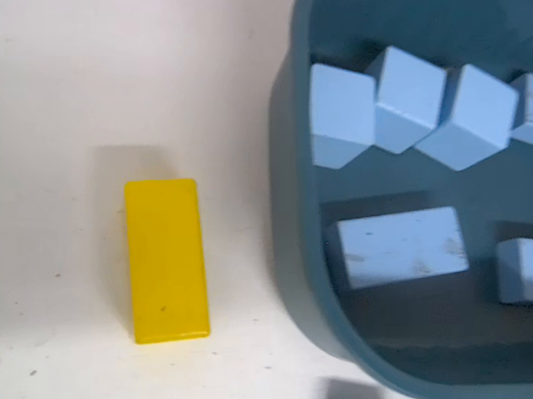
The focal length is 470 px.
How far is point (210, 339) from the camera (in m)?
0.20
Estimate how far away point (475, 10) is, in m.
0.22
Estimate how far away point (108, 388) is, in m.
0.19
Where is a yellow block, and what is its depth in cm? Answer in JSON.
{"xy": [169, 299], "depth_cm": 17.2}
